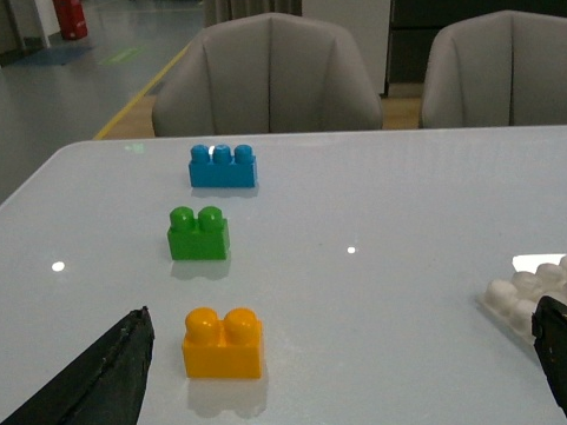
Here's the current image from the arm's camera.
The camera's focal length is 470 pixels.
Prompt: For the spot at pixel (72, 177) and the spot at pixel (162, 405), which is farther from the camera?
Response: The spot at pixel (72, 177)

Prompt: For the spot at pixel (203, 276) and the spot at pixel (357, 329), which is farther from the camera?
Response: The spot at pixel (203, 276)

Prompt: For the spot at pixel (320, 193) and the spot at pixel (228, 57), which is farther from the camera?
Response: The spot at pixel (228, 57)

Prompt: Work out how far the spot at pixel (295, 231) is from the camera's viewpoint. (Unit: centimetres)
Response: 60.4 centimeters

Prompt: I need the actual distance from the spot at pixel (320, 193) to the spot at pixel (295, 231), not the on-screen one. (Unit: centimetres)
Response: 10.7 centimeters

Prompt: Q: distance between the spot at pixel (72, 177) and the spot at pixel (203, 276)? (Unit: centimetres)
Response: 38.0 centimeters

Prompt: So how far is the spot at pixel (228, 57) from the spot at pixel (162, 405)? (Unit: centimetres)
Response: 81.1 centimeters

